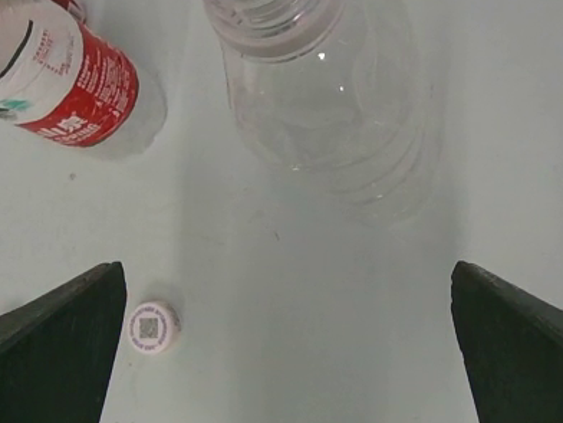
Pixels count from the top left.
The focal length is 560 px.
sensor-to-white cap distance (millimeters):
314
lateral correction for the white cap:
left
